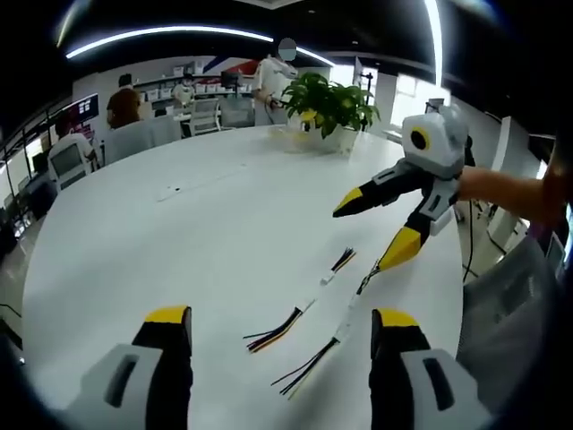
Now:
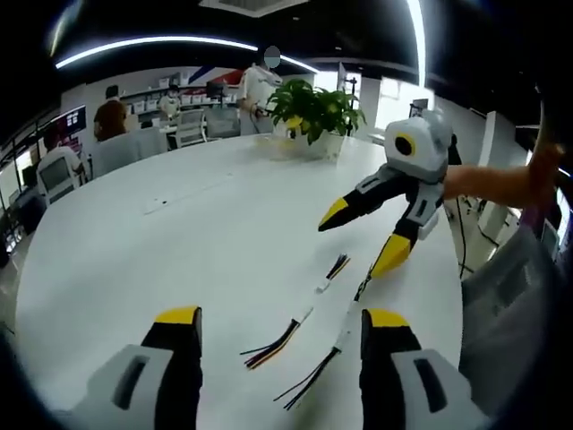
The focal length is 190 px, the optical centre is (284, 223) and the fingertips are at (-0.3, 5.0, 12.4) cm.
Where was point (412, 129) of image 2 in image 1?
[427, 123]
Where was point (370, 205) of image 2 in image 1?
[385, 197]
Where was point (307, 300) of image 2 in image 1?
[311, 291]
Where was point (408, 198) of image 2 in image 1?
[423, 193]
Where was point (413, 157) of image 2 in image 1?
[427, 151]
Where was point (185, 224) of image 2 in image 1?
[197, 212]
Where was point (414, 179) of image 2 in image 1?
[430, 175]
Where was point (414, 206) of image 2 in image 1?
[427, 200]
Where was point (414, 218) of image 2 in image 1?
[426, 212]
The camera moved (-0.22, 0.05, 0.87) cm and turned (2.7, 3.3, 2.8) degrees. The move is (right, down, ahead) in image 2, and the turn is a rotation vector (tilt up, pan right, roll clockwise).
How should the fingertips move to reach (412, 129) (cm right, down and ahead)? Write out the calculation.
In image 1: (427, 123)
Lens distortion: too large to triangulate
Estimated depth: about 14.3 cm
Right of the camera: about 13.1 cm
Down from the camera: about -9.6 cm
Offset = (right, down, depth) - fingertips = (13.1, -9.6, 14.3) - (-0.3, 5.0, 12.4) = (13.4, -14.6, 1.9) cm
Would the fingertips close on that exact spot? no
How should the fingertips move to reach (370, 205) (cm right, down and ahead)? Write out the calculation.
In image 1: (385, 197)
Lens distortion: too large to triangulate
Estimated depth: about 22.3 cm
Right of the camera: about 10.9 cm
Down from the camera: about -2.3 cm
Offset = (right, down, depth) - fingertips = (10.9, -2.3, 22.3) - (-0.3, 5.0, 12.4) = (11.2, -7.3, 9.9) cm
Would the fingertips close on that exact spot? no
